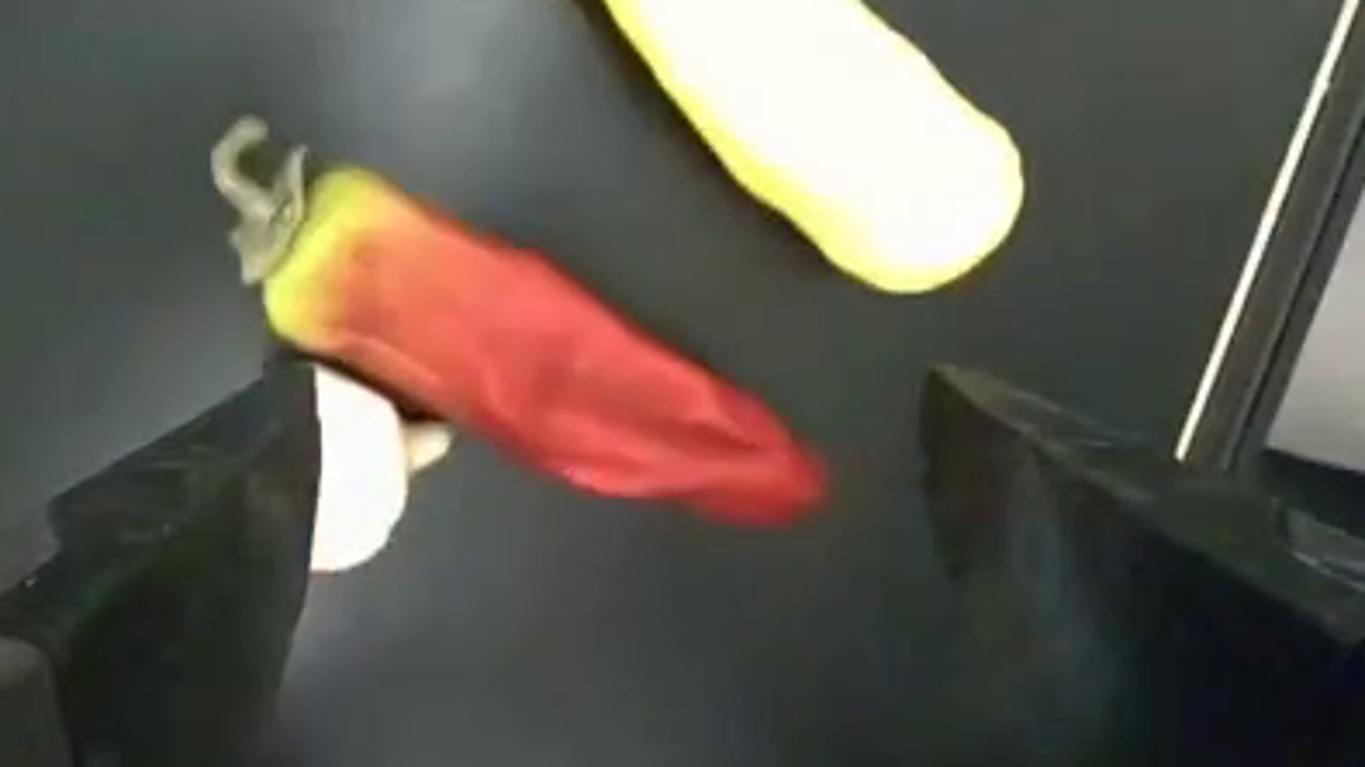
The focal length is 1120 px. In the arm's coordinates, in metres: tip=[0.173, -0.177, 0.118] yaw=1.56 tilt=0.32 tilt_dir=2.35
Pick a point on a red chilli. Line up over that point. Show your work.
Red chilli: pixel (533, 364)
Going straight down, the gripper lands at: (466, 261)
Offset right in the picture ≈ 0.012 m
Offset up in the picture ≈ -0.020 m
Picture right, in the arm's axes = (cos(yaw), sin(yaw)) = (cos(1.56), sin(1.56)) = (0.011, 1.000)
Picture up, in the arm's axes = (-sin(yaw), cos(yaw)) = (-1.000, 0.011)
Move = offset right × picture right + offset up × picture up = 0.012 × (0.011, 1.000) + (-0.020) × (-1.000, 0.011) = (0.020, 0.012) m
New position = tip + move = (0.173, -0.177) + (0.020, 0.012) = (0.193, -0.165) m
Distance to move = √(0.020² + 0.012²) = 0.023 m
Already lined up (within 0.02 m)? 0.023 ≥ 0.02, so no
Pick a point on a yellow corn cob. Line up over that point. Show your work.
Yellow corn cob: pixel (765, 39)
Going straight down, the gripper lands at: (466, 261)
Offset right in the picture ≈ 0.057 m
Offset up in the picture ≈ 0.039 m
Picture right, in the arm's axes = (cos(yaw), sin(yaw)) = (cos(1.56), sin(1.56)) = (0.011, 1.000)
Picture up, in the arm's axes = (-sin(yaw), cos(yaw)) = (-1.000, 0.011)
Move = offset right × picture right + offset up × picture up = 0.057 × (0.011, 1.000) + 0.039 × (-1.000, 0.011) = (-0.038, 0.057) m
New position = tip + move = (0.173, -0.177) + (-0.038, 0.057) = (0.135, -0.120) m
Distance to move = √((-0.038)² + 0.057²) = 0.069 m
Already lined up (within 0.02 m)? 0.069 ≥ 0.02, so no
